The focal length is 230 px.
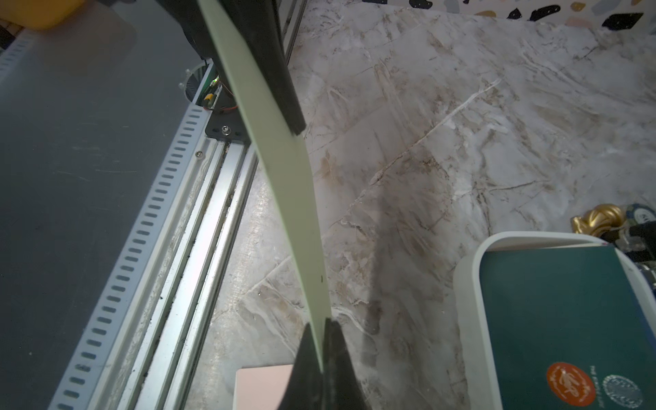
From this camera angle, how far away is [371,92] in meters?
0.38

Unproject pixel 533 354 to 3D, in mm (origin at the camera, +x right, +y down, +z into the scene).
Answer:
(203, 136, 221)

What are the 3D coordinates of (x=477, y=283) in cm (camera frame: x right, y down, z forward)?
(14.4, 7.0, 21.4)

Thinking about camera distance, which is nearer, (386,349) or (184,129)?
(386,349)

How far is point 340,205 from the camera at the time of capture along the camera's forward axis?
31.1cm

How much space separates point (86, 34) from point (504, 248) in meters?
0.74

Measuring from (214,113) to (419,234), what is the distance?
338mm

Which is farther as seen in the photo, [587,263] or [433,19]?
[433,19]

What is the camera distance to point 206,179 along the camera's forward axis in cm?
32.4

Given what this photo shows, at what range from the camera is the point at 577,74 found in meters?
0.39

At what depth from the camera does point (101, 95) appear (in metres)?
0.38

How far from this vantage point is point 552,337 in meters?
0.22

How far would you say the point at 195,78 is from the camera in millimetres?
386

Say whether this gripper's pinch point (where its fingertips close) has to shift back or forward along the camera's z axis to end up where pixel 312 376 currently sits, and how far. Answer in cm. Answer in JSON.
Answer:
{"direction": "back", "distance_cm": 2.9}

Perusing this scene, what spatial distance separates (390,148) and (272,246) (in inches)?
8.35

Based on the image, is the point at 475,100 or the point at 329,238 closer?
the point at 329,238

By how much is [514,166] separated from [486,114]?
0.09m

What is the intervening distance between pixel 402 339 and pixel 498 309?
0.10 meters

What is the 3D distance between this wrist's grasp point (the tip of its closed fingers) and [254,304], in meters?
0.20

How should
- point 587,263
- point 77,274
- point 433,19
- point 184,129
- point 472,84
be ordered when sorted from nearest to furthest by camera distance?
1. point 587,263
2. point 77,274
3. point 184,129
4. point 472,84
5. point 433,19

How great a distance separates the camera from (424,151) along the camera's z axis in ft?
1.11

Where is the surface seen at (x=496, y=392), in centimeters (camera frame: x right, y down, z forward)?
(14.1, 14.4, 18.7)

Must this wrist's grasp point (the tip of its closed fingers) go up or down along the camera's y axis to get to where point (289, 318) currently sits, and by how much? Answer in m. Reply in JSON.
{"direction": "down", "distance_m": 0.073}

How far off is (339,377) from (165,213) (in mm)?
324

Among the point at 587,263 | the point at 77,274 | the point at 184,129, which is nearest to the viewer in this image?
the point at 587,263

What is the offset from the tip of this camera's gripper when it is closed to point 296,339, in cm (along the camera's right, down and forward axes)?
(-3.0, 9.2, 16.2)

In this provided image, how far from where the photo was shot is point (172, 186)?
0.32 m
